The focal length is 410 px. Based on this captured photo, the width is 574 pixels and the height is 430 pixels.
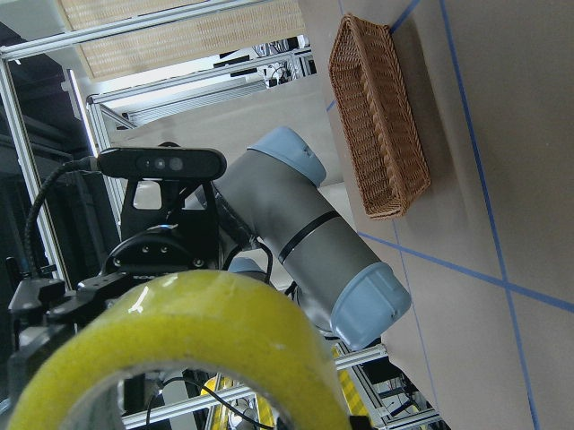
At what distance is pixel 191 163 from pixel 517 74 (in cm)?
33.1

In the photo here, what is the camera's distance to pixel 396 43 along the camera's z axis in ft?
2.162

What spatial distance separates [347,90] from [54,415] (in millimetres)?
846

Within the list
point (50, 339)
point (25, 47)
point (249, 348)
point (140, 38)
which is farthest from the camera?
point (140, 38)

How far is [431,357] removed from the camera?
2.876 feet

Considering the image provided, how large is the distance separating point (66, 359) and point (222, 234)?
277 mm

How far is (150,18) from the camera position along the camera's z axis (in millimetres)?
1213

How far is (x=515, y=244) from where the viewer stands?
0.479 metres

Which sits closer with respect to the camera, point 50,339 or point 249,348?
point 249,348

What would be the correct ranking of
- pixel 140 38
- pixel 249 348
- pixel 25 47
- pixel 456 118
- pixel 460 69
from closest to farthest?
pixel 249 348 → pixel 460 69 → pixel 456 118 → pixel 25 47 → pixel 140 38

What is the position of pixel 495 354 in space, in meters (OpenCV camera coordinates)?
(0.299, 0.202, 0.593)

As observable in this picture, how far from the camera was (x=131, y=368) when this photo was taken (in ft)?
0.337

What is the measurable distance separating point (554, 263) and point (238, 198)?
32.7cm

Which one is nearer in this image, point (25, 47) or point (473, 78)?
point (473, 78)

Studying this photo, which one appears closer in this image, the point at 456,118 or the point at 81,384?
the point at 81,384

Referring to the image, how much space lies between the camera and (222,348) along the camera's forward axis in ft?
0.325

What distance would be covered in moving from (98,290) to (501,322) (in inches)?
20.18

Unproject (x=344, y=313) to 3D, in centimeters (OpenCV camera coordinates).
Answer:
(5.3, 9.1, 38.0)

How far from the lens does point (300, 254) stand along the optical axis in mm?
397

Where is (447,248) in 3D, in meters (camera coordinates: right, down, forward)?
(0.257, 0.056, 0.662)

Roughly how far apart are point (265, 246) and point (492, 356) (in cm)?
41.2

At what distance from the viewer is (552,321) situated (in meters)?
0.447

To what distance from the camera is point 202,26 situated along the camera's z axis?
170.1cm
